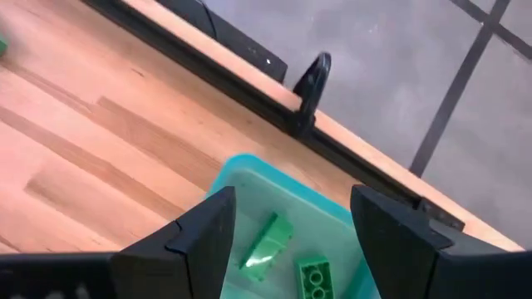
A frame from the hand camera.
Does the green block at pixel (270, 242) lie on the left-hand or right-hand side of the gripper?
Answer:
left
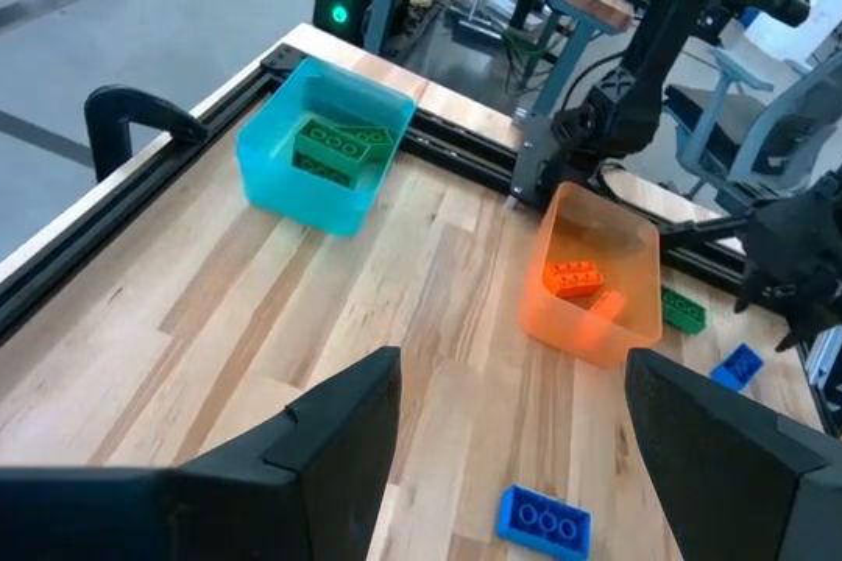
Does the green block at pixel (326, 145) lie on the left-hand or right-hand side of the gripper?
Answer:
left
